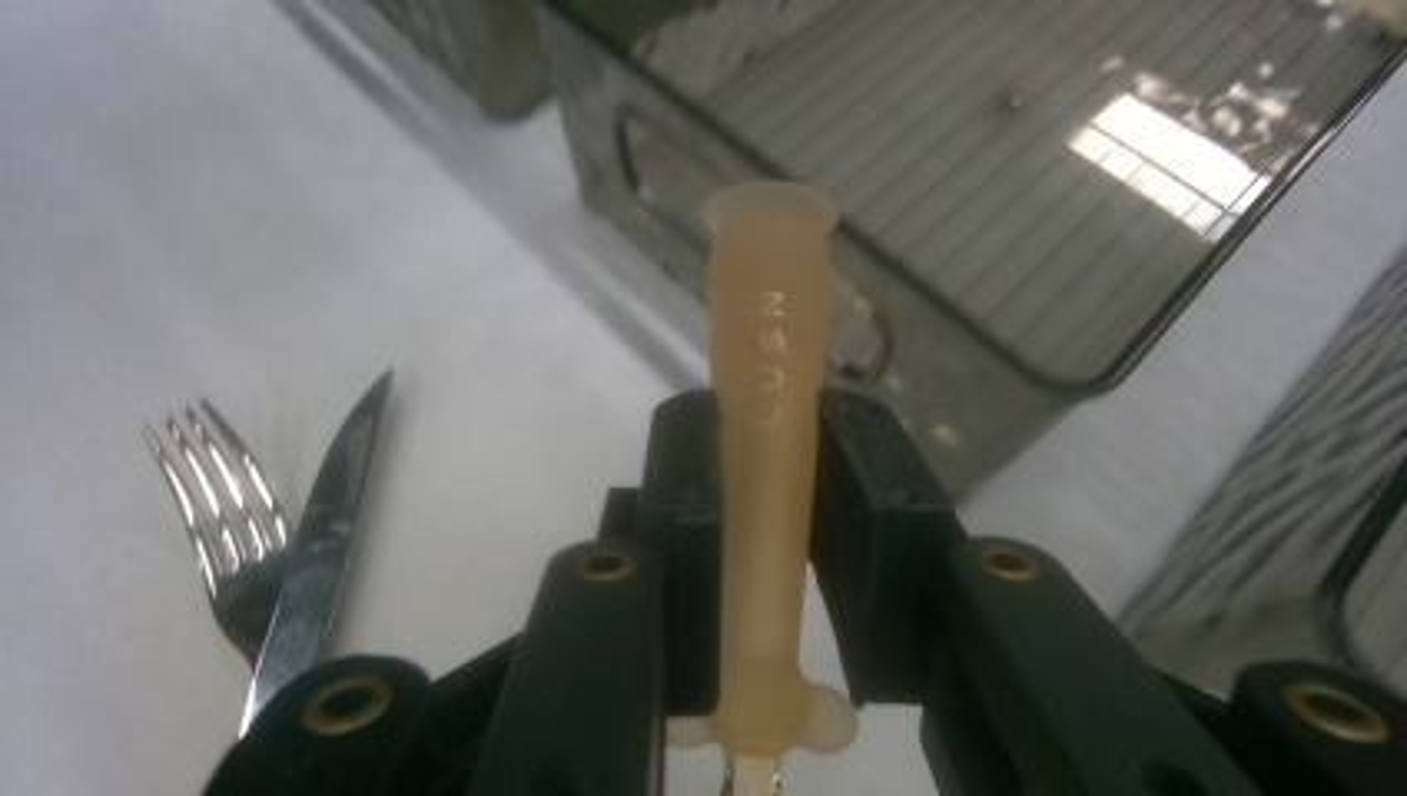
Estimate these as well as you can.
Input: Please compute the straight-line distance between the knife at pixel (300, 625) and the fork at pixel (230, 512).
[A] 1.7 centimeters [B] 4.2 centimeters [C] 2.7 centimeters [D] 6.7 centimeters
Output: B
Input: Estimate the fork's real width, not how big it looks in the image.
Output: 2.3 centimeters
